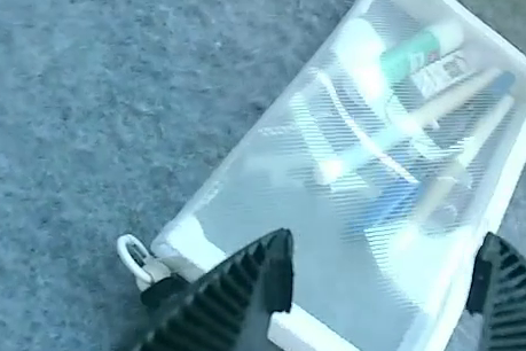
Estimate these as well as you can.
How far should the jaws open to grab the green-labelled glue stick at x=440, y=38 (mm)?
19 millimeters
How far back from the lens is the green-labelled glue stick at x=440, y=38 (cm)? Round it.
30 centimeters
